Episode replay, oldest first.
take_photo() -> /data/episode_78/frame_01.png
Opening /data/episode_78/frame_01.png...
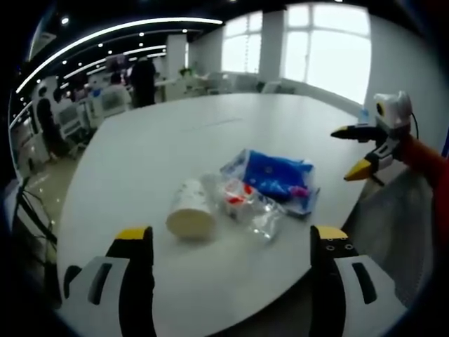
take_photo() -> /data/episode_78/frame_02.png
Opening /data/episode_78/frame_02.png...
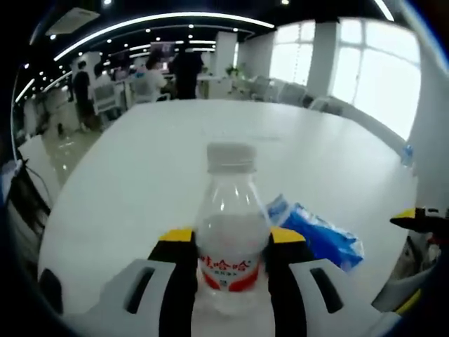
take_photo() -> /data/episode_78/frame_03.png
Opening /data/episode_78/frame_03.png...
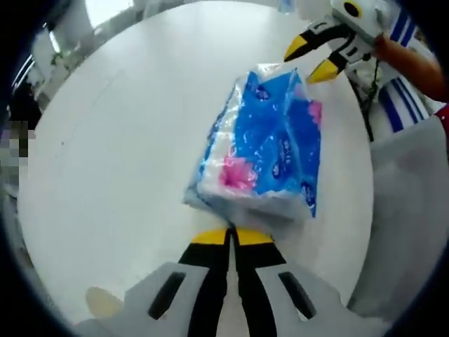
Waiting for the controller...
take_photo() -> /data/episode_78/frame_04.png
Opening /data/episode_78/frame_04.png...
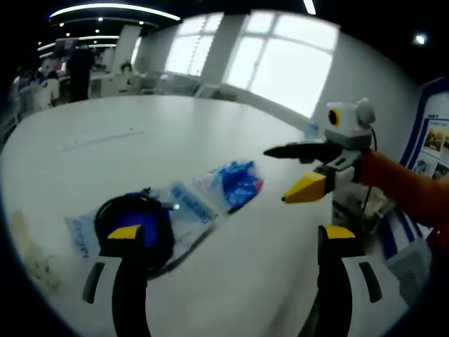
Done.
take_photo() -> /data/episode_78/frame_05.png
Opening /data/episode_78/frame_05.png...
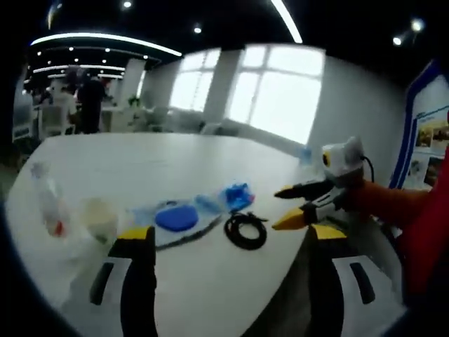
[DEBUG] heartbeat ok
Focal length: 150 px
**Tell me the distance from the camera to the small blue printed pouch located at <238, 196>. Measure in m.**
0.485

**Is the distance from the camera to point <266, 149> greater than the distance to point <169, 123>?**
No.

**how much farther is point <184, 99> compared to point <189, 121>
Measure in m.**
1.123

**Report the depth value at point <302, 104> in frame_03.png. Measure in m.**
0.137

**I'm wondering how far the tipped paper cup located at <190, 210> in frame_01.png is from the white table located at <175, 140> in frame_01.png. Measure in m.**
0.350

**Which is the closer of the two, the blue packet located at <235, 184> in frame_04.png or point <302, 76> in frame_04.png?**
blue packet located at <235, 184> in frame_04.png

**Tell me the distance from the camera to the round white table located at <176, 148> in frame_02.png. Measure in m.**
0.408

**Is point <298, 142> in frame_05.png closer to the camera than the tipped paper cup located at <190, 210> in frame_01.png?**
No.

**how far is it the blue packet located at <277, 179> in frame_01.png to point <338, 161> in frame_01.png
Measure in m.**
0.321

